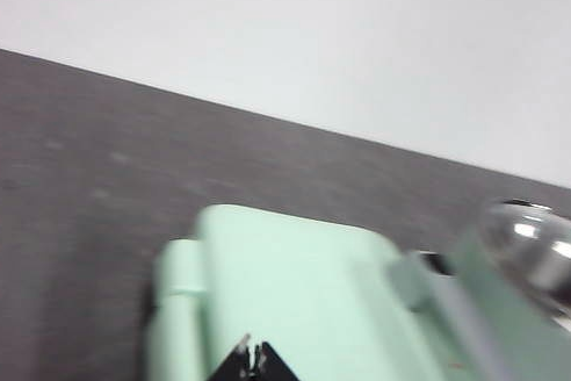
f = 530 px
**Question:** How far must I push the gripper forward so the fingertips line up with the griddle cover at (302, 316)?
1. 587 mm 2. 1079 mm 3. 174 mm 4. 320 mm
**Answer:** 3. 174 mm

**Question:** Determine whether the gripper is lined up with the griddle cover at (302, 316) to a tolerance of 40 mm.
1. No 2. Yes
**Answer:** 1. No

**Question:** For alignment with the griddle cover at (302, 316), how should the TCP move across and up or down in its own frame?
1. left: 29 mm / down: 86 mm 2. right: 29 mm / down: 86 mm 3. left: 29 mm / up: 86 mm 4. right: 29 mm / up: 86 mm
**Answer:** 2. right: 29 mm / down: 86 mm

